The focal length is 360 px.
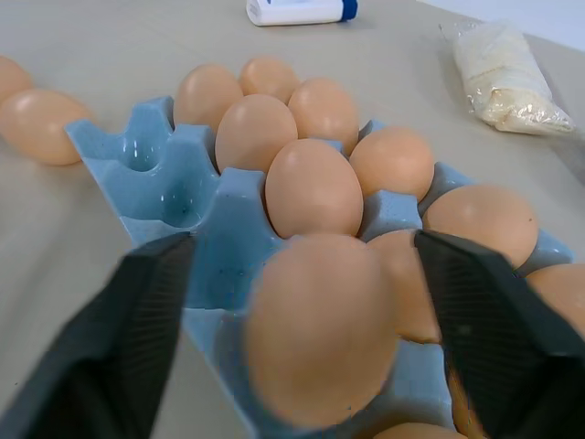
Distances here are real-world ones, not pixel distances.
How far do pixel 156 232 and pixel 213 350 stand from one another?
0.05 m

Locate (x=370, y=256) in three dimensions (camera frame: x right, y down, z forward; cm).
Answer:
(2.4, 1.1, 10.3)

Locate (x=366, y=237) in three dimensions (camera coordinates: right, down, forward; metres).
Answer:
(0.034, 0.009, 0.155)

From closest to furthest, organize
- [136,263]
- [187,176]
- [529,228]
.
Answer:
[136,263] < [529,228] < [187,176]

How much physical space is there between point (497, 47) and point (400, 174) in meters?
0.26

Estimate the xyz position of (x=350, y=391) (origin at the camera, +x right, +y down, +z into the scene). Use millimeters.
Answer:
(15, 41, 85)

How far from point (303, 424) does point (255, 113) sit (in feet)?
0.44

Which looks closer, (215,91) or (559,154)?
(215,91)

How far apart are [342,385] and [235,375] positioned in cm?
3.4

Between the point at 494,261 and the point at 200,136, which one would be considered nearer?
the point at 494,261

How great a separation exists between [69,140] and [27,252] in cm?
6.6

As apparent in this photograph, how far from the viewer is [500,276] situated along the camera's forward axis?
6.9 centimetres

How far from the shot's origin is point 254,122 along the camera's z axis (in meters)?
0.17

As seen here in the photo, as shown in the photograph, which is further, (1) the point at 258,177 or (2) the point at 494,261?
(1) the point at 258,177

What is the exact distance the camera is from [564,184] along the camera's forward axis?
243mm

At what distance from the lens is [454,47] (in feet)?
1.23

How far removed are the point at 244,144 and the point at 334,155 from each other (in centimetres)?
4.4

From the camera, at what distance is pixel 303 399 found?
8.4cm

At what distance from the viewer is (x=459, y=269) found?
8.0 centimetres

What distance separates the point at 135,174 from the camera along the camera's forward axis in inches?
6.69

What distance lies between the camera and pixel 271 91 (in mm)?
215

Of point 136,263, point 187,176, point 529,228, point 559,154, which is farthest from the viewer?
point 559,154

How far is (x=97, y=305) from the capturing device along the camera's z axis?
0.211 feet
